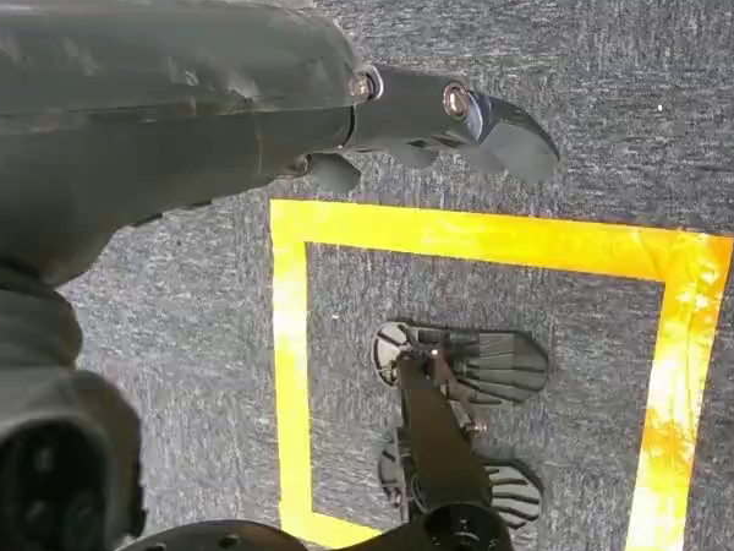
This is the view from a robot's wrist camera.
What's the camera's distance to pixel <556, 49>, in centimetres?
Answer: roughly 50.8 centimetres
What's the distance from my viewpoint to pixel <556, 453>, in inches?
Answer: roughly 23.1 inches
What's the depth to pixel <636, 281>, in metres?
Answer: roughly 0.517 metres
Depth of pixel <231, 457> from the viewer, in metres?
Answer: roughly 0.804 metres
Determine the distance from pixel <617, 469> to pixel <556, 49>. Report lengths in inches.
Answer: roughly 18.2 inches
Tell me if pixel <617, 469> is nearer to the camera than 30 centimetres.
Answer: no
